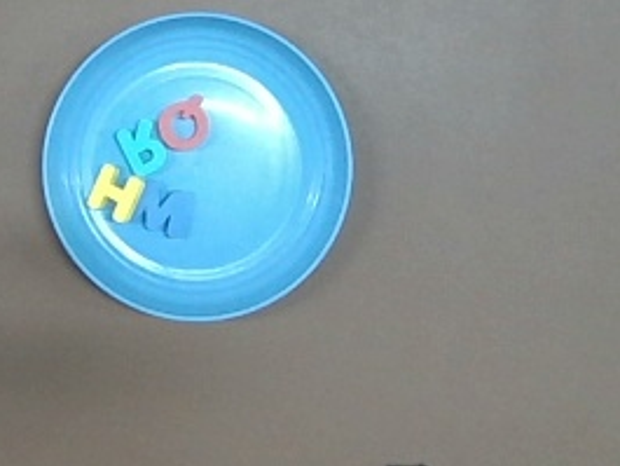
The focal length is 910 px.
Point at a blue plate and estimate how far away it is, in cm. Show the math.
Pixel: (200, 148)
Opposite edges: (43, 167), (352, 167)
Size in pixels = 352 - 43 = 309 px
Physical size ≈ 19.7 cm
Distance from the camera = focal length · physical size / size in pixels = 910 · 19.7 / 309 = 58.0 cm
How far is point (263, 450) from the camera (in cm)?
60.6
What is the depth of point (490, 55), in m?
0.594
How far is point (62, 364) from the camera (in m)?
0.606
